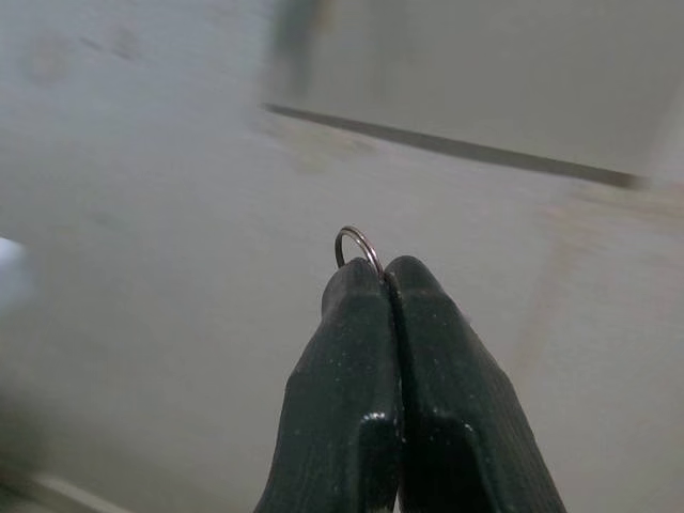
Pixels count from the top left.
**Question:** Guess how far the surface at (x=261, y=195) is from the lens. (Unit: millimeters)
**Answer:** 397

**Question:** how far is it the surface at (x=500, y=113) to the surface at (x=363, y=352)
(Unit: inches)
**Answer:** 11.2

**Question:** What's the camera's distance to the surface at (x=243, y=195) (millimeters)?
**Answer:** 404

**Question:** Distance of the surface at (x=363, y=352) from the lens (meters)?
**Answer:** 0.063

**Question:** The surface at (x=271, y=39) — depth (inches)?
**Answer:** 13.2

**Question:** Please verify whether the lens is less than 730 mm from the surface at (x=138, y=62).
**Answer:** yes

